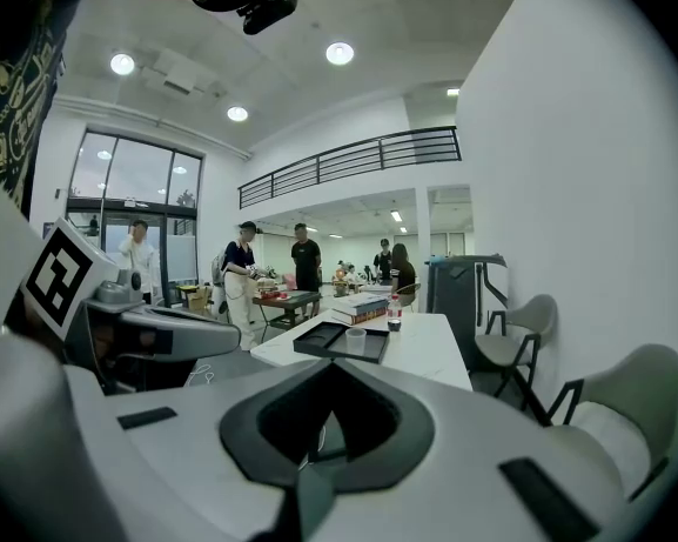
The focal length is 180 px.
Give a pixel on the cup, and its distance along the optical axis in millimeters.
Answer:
(355, 340), 536 millimeters

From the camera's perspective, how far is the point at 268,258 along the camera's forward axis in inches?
247.05

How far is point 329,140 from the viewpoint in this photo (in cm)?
385.1

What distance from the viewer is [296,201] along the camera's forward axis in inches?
165.73

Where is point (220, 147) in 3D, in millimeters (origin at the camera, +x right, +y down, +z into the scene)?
(-3783, -4012, 4389)

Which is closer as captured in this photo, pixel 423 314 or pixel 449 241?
pixel 423 314

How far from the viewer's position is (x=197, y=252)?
4388 mm

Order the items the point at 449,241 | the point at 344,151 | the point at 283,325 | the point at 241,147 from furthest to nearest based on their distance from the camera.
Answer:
the point at 449,241, the point at 241,147, the point at 344,151, the point at 283,325

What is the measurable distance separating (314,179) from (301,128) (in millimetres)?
1858

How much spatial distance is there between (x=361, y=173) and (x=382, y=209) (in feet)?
4.802

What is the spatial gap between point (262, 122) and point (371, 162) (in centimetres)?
360.8

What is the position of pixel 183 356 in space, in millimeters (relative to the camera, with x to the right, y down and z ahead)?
(-127, 70, 108)

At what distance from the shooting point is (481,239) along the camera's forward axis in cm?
217.9

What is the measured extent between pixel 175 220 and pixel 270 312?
393.6 cm

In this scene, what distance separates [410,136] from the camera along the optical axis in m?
3.001

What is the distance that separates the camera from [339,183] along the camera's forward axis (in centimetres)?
365.6

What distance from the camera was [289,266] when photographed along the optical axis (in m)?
6.888

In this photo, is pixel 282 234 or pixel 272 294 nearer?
pixel 272 294
